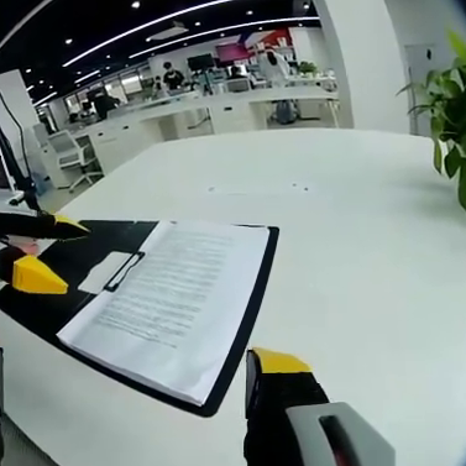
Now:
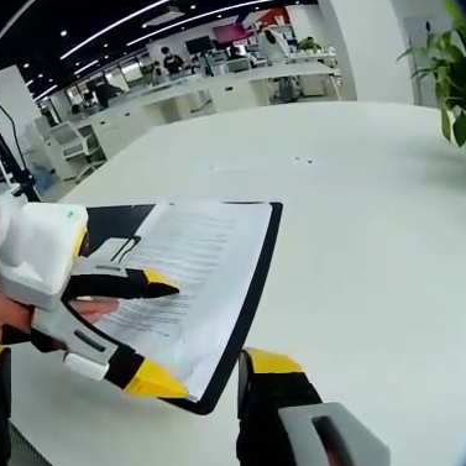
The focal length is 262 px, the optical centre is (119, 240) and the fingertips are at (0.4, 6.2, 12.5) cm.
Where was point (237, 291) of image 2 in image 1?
[237, 305]
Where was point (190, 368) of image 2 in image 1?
[195, 376]
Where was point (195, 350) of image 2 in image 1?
[199, 360]
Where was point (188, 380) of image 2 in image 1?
[193, 386]
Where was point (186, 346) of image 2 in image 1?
[190, 356]
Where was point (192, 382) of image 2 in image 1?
[196, 388]
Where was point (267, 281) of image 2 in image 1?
[264, 298]
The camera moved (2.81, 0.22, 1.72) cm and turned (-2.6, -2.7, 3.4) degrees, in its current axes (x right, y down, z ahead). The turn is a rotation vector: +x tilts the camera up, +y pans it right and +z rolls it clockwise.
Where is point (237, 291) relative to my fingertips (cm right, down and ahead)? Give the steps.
In image 1: (237, 305)
Lens distortion: too large to triangulate
Depth by eye: about 25.7 cm
Right of the camera: about 12.7 cm
Down from the camera: about 5.4 cm
From the fingertips = (right, down, depth) - fingertips = (12.7, 5.4, 25.7) - (0.4, 6.2, 12.5) = (12.3, -0.8, 13.2) cm
Would the fingertips close on that exact spot? no
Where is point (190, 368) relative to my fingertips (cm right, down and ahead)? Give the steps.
In image 1: (195, 376)
Lens distortion: too large to triangulate
Depth by eye: about 20.8 cm
Right of the camera: about 6.4 cm
Down from the camera: about 11.4 cm
From the fingertips = (right, down, depth) - fingertips = (6.4, 11.4, 20.8) - (0.4, 6.2, 12.5) = (6.0, 5.2, 8.3) cm
Would the fingertips close on that exact spot? no
